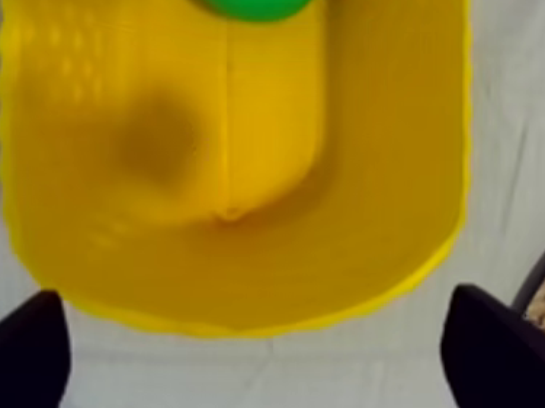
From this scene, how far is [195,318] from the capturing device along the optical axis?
0.220 m

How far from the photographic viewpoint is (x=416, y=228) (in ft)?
0.816

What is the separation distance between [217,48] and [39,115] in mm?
122

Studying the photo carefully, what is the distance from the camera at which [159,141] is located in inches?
12.47

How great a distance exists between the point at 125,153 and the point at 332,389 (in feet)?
0.655

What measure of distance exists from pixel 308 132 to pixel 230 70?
5.8 cm

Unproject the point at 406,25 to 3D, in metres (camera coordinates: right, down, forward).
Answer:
(0.064, -0.085, 0.254)

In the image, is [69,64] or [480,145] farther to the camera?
[480,145]

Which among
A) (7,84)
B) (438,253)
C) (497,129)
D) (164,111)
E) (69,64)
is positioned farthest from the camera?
(497,129)

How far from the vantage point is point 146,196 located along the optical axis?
319 mm

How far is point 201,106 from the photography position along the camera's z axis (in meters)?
0.317

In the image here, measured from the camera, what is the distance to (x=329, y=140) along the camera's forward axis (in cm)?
32.6

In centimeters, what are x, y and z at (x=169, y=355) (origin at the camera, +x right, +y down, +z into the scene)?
(-6.4, 9.5, 34.1)

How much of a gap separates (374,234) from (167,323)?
4.37 inches

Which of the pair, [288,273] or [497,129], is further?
[497,129]

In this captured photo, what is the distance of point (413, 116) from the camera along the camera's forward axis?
25.9 cm

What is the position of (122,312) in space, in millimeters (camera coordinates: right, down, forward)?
(-58, 42, 211)

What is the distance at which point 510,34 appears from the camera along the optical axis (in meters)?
0.333

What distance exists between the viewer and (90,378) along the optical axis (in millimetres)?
338

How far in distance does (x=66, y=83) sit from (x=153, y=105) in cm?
6.9

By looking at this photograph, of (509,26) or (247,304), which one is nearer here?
(247,304)

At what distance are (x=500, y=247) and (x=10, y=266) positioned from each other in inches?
12.41

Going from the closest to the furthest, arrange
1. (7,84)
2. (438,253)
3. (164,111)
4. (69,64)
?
(7,84), (438,253), (69,64), (164,111)
